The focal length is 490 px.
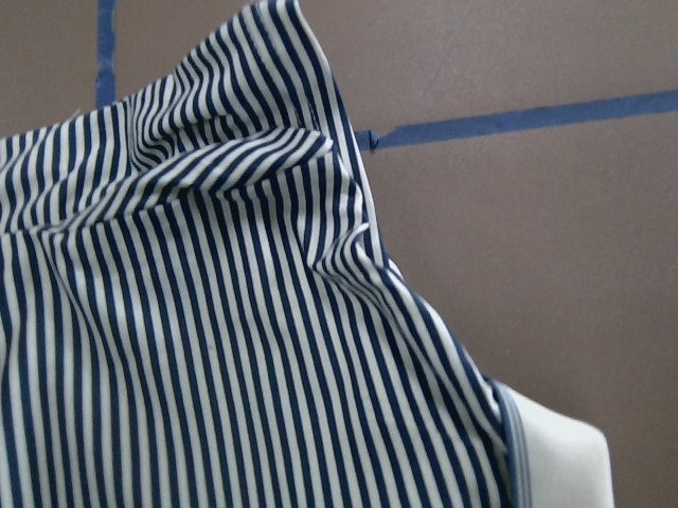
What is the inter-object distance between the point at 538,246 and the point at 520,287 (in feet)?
0.065

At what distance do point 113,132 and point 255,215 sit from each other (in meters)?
0.085

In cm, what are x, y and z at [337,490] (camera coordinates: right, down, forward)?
(-0.1, 8.7, 17.8)

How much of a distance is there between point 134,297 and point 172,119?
7.8cm

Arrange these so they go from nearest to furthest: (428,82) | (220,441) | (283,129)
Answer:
(220,441) → (283,129) → (428,82)

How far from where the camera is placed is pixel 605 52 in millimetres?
228

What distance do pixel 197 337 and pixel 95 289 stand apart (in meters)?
0.047

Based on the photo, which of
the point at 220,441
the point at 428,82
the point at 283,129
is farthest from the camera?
the point at 428,82

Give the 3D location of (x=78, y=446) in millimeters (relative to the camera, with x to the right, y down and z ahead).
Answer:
(-102, 76, 191)

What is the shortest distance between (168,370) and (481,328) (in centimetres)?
12.6

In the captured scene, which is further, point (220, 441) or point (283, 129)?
point (283, 129)

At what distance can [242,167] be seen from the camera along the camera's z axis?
20.2 cm

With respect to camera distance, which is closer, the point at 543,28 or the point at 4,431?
the point at 4,431

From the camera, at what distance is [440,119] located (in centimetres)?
22.3

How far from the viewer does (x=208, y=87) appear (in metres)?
0.214

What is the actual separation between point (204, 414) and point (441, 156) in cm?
14.7

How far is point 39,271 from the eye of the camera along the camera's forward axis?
20.9 cm

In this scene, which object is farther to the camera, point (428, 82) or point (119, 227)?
point (428, 82)

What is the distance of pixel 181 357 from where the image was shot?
19.6 centimetres

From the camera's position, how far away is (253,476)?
0.599 ft

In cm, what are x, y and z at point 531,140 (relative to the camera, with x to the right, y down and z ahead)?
(8.5, -5.0, 21.8)

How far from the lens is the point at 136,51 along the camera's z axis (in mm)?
247

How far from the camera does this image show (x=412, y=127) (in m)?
0.223
